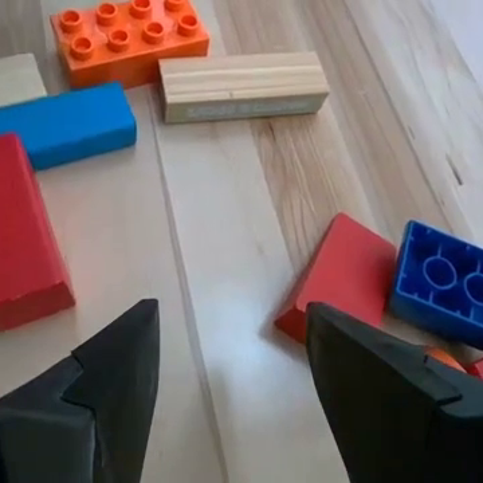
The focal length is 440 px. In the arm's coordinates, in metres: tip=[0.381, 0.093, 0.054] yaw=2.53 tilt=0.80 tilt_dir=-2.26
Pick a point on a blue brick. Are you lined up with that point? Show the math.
Blue brick: pixel (458, 281)
Going straight down, the gripper lands at: (210, 359)
Gap right in the picture ≈ 0.091 m
Gap up in the picture ≈ 0.026 m
Picture right, in the arm's axes = (cos(yaw), sin(yaw)) = (cos(2.53), sin(2.53)) = (-0.819, 0.574)
Picture up, in the arm's axes = (-sin(yaw), cos(yaw)) = (-0.574, -0.819)
Move = gap right · picture right + gap up · picture up = 0.091 · (-0.819, 0.574) + 0.026 · (-0.574, -0.819) = (-0.089, 0.031) m
Target = tip + move = (0.381, 0.093) + (-0.089, 0.031) = (0.292, 0.124) m
Length of the move = √((-0.089)² + 0.031²) = 0.094 m
Lined up (within 0.02 m)? 0.094 ≥ 0.02, so no
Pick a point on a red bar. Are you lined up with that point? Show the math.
Red bar: pixel (0, 242)
Going straight down, the gripper lands at: (210, 359)
Gap right in the picture ≈ -0.069 m
Gap up in the picture ≈ 0.029 m
Picture right, in the arm's axes = (cos(yaw), sin(yaw)) = (cos(2.53), sin(2.53)) = (-0.819, 0.574)
Picture up, in the arm's axes = (-sin(yaw), cos(yaw)) = (-0.574, -0.819)
Move = gap right · picture right + gap up · picture up = -0.069 · (-0.819, 0.574) + 0.029 · (-0.574, -0.819) = (0.040, -0.063) m
Target = tip + move = (0.381, 0.093) + (0.040, -0.063) = (0.421, 0.030) m
Length of the move = √(0.040² + (-0.063)²) = 0.075 m
Lined up (within 0.02 m)? 0.075 ≥ 0.02, so no
